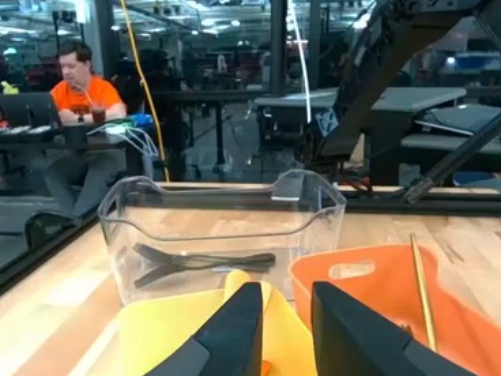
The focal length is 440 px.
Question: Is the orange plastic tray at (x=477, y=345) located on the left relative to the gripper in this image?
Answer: no

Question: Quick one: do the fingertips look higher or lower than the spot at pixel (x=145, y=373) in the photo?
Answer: higher

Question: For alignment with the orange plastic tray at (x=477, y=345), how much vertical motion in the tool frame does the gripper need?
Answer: down by 15.8cm

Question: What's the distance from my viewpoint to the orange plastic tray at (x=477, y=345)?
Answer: 35.2cm

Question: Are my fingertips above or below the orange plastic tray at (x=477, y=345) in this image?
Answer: above

